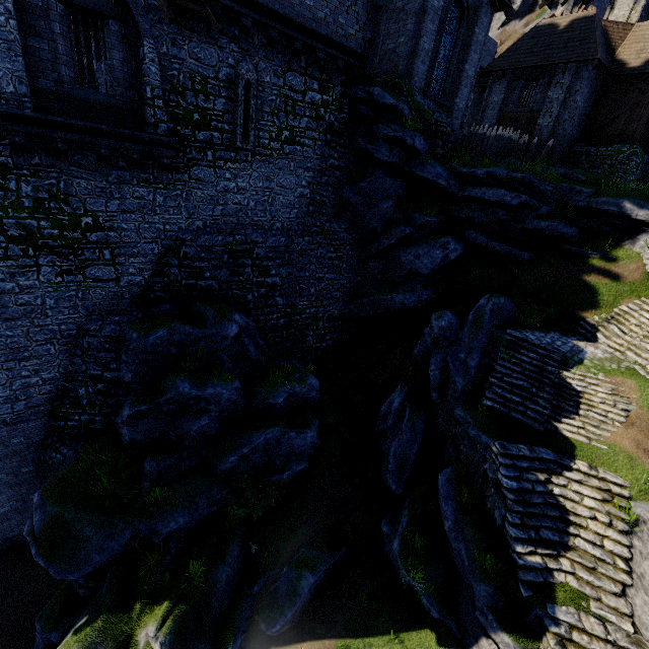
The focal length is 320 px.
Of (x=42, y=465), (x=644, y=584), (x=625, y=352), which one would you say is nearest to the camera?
(x=644, y=584)

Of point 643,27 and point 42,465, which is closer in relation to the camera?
point 42,465

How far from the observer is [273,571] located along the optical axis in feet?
39.0

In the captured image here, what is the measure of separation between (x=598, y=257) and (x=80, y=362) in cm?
2435

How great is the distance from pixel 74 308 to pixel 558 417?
58.8ft

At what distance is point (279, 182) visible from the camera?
1380 centimetres

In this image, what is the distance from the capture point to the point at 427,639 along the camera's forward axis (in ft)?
33.4

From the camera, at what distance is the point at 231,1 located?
10102 mm

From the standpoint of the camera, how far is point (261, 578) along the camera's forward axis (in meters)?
11.5

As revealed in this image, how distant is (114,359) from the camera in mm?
12008

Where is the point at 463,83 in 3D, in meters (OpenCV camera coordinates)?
(7.44, -12.85, 17.31)

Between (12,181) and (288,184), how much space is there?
8985mm

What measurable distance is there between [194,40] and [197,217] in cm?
537

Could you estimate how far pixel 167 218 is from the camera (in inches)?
466

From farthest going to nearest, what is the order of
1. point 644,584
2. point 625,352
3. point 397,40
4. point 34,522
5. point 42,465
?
point 397,40 > point 625,352 > point 42,465 > point 34,522 > point 644,584

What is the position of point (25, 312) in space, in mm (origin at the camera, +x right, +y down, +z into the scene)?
(-9678, -378, 10516)

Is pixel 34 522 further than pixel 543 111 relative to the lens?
No

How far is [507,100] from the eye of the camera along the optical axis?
2223cm

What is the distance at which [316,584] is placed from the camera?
11969 mm

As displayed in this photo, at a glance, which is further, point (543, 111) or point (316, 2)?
point (543, 111)

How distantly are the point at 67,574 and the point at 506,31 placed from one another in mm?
92866

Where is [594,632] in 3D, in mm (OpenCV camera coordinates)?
(6864, 7817, 8242)

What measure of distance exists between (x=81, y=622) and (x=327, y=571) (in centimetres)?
772
